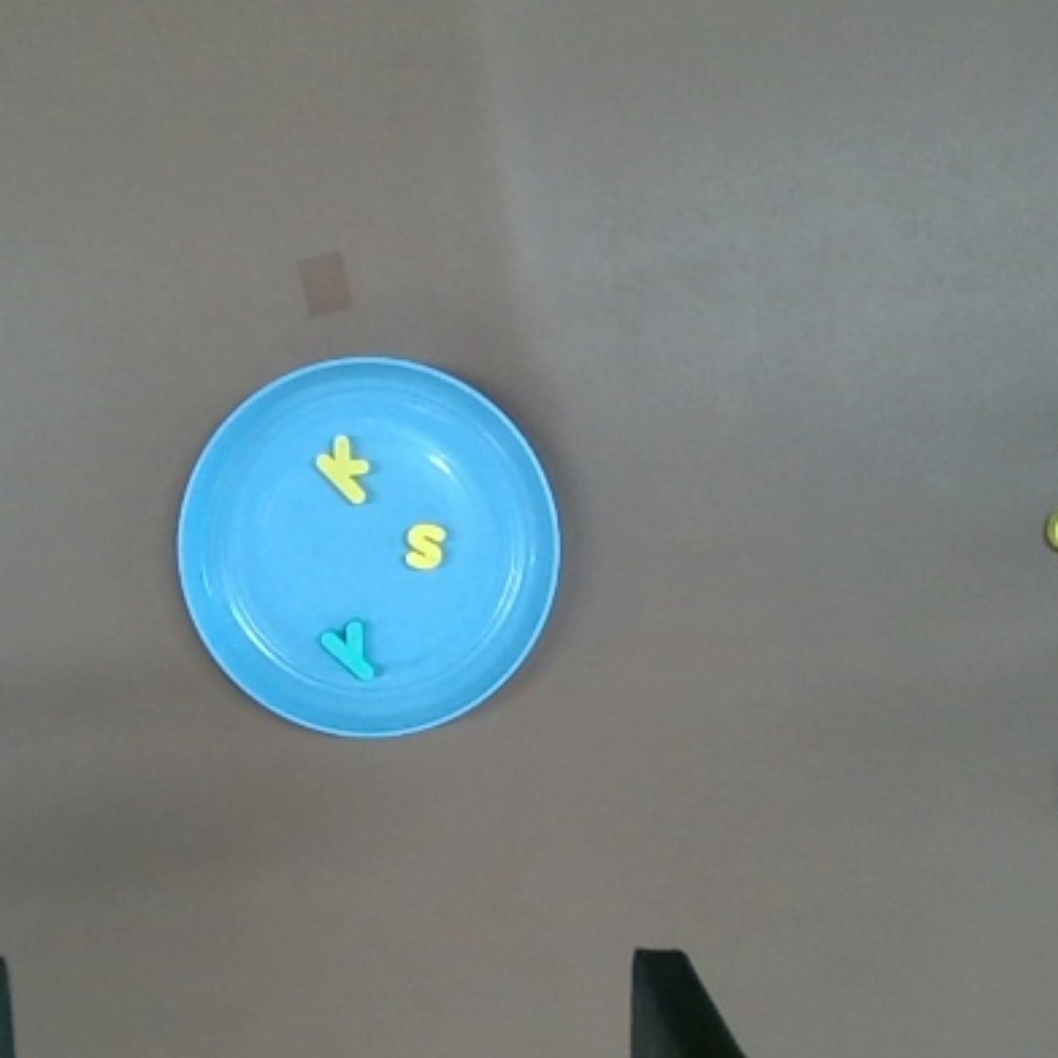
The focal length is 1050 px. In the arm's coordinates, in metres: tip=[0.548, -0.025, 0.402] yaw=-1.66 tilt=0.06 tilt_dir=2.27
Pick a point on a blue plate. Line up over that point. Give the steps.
Blue plate: at (363, 621)
Where the gripper would land: (404, 596)
Error right in the image ≈ -0.022 m
Error up in the image ≈ -0.012 m
Image right, in the arm's axes = (cos(yaw), sin(yaw)) = (cos(-1.66), sin(-1.66)) = (-0.089, -0.996)
Image up, in the arm's axes = (-sin(yaw), cos(yaw)) = (0.996, -0.089)
Move = error right × image right + error up × image up = -0.022 × (-0.089, -0.996) + (-0.012) × (0.996, -0.089) = (-0.010, 0.023) m
Goal = tip + move = (0.548, -0.025) + (-0.010, 0.023) = (0.538, -0.002) m
Length of the move = √((-0.010)² + 0.023²) = 0.025 m
Lined up before the move (within 0.02 m)? 0.025 ≥ 0.02, so no
